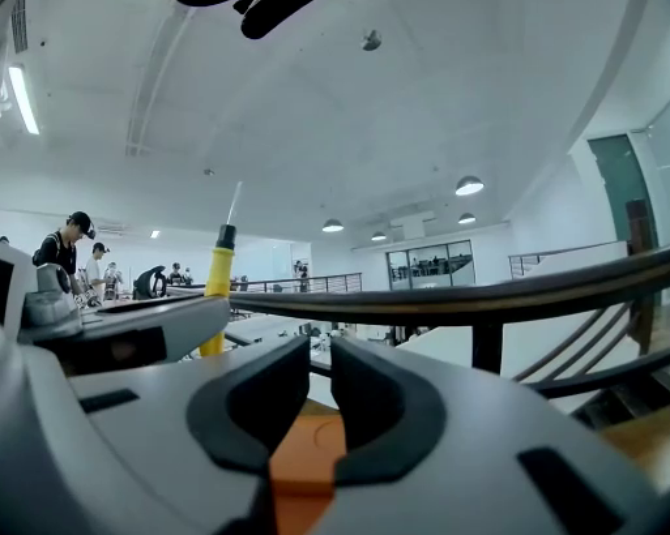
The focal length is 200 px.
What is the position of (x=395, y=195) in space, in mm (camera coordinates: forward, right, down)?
(4208, 1390, -1639)

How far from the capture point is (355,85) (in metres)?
1.766

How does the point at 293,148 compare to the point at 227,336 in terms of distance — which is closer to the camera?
the point at 227,336

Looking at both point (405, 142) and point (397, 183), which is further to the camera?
point (397, 183)

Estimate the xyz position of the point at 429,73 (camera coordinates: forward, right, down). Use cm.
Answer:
(154.7, 114.9, -224.7)

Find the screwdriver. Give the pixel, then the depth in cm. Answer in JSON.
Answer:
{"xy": [218, 289], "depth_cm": 14.0}

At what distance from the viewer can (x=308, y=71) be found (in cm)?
153.9

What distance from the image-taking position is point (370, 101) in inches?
78.52

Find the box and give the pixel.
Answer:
[301,452]

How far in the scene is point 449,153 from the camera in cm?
287.5

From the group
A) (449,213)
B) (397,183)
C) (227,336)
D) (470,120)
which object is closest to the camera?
(227,336)

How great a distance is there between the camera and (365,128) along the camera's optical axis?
244.3 centimetres

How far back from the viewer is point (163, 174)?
246.1 centimetres

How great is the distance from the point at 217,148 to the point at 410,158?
3255mm

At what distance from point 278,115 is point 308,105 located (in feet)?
1.419

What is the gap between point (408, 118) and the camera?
224.2 cm

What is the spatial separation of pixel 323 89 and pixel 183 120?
1.907m

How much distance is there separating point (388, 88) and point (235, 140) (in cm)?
224.8

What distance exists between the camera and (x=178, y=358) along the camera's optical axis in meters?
0.087
